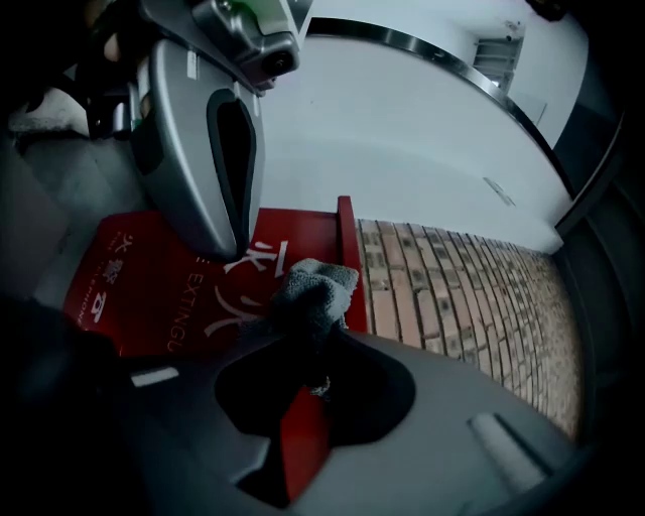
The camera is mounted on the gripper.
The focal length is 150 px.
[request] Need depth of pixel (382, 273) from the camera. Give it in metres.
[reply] 0.365 m
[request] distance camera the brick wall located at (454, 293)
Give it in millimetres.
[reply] 336 mm
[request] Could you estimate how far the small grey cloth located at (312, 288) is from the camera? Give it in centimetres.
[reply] 11.4 cm
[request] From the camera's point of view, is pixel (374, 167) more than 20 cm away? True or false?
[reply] true
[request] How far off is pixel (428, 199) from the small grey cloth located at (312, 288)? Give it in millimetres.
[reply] 519 mm
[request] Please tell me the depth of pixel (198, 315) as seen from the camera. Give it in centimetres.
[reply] 10.6 cm
